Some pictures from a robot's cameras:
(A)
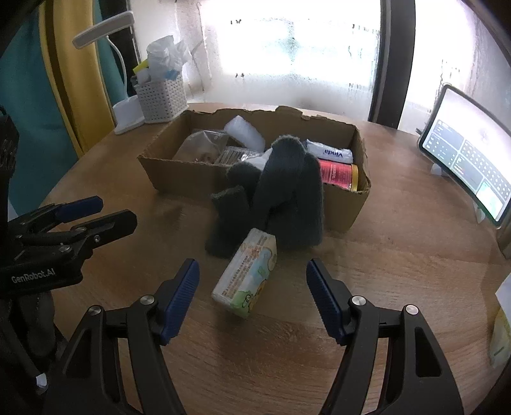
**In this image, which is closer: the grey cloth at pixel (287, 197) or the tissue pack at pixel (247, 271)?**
the tissue pack

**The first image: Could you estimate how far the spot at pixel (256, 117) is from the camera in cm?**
24.4 cm

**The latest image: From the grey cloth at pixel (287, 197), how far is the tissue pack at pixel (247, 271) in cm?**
6.5 cm

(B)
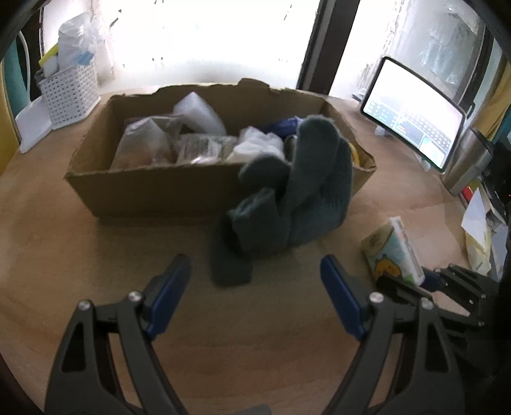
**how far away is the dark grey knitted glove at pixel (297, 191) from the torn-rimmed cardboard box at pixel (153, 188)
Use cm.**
9.2 cm

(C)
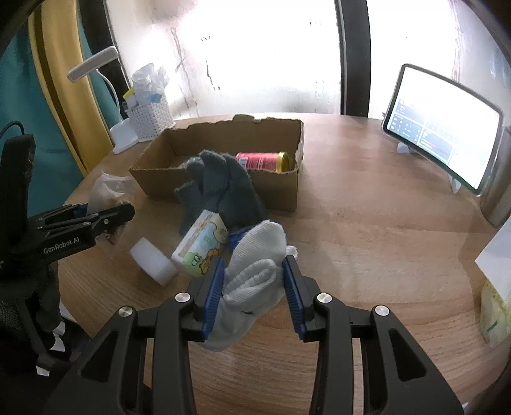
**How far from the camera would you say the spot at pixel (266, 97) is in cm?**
49.9 cm

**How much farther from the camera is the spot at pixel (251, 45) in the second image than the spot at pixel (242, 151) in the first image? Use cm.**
10.1 cm

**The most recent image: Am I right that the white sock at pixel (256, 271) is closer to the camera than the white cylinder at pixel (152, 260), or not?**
yes

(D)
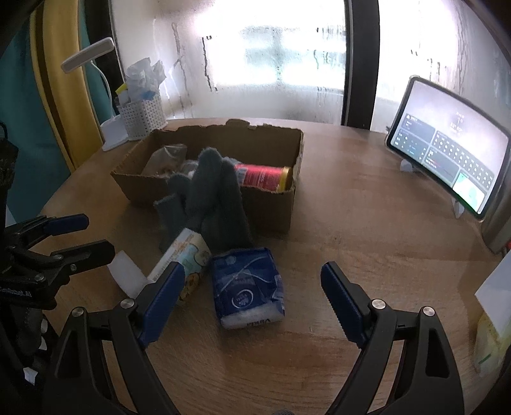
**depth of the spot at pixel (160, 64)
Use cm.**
36.5 cm

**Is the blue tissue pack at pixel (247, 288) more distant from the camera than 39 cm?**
no

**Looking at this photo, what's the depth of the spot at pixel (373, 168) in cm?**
28.2 cm

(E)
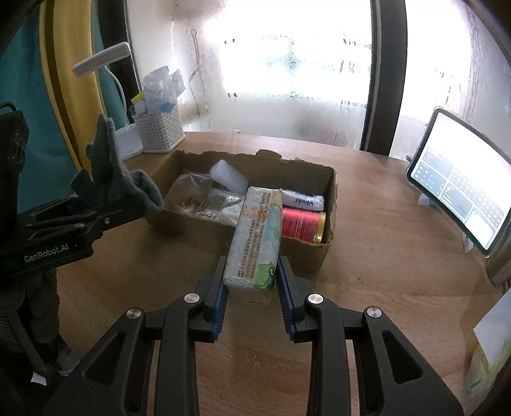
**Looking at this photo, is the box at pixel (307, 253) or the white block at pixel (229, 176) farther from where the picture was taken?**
the white block

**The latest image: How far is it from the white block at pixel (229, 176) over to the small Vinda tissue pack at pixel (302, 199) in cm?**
11.0 cm

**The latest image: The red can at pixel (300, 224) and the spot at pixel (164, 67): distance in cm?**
46.5 cm

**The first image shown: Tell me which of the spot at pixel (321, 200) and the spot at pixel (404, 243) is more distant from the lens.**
the spot at pixel (404, 243)

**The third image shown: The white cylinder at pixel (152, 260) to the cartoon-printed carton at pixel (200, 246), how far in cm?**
6.3 cm

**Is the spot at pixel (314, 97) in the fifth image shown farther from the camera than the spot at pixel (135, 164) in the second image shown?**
yes

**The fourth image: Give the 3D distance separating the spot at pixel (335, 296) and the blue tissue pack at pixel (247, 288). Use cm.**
8.8 cm

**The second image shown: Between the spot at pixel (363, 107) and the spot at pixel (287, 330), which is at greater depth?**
the spot at pixel (363, 107)

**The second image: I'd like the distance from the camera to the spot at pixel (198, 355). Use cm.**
10.1 cm

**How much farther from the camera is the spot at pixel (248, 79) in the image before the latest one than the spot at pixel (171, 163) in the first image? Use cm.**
25.3 cm

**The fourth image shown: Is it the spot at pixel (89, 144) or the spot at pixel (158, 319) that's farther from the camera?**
the spot at pixel (89, 144)

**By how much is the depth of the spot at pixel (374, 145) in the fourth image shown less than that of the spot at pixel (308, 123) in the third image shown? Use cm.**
6.1 cm

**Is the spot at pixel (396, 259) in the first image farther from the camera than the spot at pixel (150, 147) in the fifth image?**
no

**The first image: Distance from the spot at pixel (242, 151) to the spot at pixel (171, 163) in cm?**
9.0 cm

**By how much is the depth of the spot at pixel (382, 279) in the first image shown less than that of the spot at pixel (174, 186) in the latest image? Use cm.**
11.5 cm

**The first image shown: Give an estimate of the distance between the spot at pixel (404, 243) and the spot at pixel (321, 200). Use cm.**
13.4 cm

